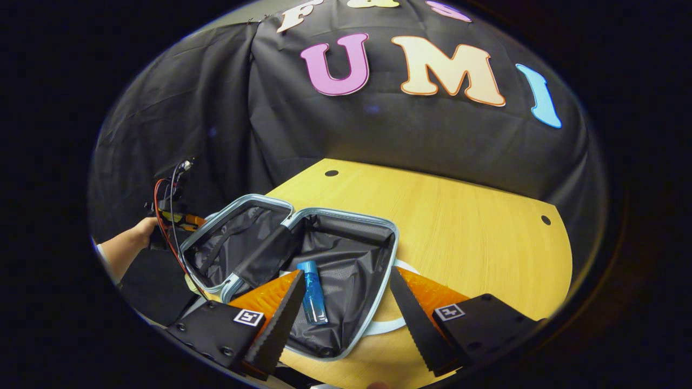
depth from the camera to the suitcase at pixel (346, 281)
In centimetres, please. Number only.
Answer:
29.4
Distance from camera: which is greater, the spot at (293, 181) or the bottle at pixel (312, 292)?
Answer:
spot at (293, 181)
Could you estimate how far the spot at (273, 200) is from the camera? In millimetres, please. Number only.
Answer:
463
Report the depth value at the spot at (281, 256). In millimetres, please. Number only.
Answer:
312
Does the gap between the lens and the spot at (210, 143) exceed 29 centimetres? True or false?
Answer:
True
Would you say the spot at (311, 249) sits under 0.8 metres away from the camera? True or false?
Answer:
True
